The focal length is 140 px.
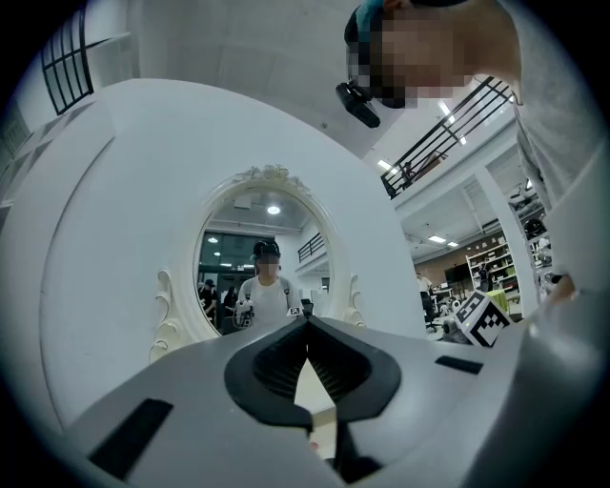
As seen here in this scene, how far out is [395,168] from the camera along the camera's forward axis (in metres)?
3.012

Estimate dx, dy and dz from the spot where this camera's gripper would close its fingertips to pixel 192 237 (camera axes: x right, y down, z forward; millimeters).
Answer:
(-324, -74, 234)

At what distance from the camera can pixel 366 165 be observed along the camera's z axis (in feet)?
3.552

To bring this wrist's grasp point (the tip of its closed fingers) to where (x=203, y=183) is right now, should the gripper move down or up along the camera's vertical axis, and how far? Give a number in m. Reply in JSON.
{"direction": "up", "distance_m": 0.260}

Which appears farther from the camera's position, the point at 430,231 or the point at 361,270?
the point at 430,231

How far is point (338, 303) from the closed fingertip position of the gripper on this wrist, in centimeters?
37.2

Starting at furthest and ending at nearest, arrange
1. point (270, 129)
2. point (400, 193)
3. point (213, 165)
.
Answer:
point (400, 193) → point (270, 129) → point (213, 165)

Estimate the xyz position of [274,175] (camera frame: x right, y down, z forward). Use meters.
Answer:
(-0.117, -0.265, 0.513)

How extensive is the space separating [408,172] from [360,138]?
1939 mm

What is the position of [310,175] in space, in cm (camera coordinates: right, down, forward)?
(2.7, -33.2, 64.8)

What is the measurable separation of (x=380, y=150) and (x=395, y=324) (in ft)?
16.631

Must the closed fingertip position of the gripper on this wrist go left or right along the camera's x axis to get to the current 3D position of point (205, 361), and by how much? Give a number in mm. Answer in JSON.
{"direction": "left", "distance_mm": 51}

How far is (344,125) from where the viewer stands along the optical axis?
10.775ft

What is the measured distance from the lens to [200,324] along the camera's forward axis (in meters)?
0.271

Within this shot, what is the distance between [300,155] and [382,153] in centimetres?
477.8

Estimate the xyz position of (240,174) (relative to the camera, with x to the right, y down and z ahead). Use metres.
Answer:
(-0.227, -0.250, 0.458)

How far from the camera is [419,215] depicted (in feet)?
8.615

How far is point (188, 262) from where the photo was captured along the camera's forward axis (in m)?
0.318

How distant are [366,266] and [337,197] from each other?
0.351m

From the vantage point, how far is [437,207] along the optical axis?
2327mm

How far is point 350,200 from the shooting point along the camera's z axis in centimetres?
71.8

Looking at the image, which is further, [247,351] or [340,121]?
[340,121]

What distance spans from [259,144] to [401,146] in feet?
16.592

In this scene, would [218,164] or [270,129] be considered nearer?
[218,164]

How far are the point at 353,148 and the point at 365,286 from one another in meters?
4.819

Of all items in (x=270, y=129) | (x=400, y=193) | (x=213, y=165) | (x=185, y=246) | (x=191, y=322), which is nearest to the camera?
(x=191, y=322)

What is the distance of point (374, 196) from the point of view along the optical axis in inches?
34.86
